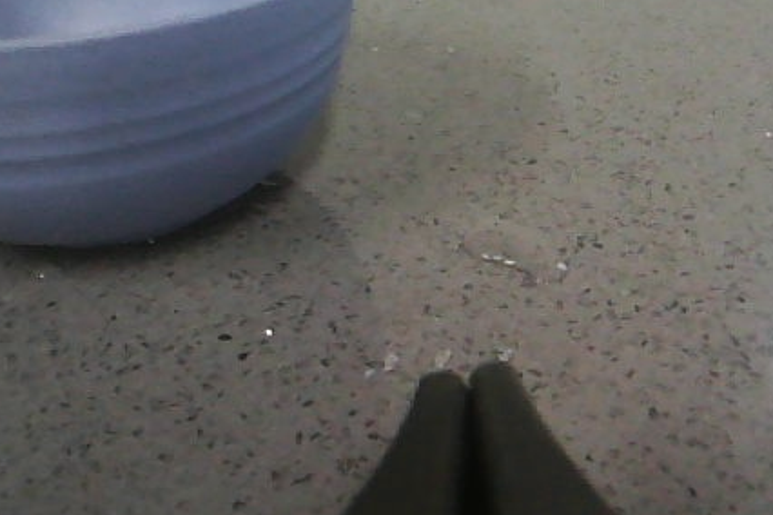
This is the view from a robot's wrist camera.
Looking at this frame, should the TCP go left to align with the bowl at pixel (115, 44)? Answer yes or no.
Yes
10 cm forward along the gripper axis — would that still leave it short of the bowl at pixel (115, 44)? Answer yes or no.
No
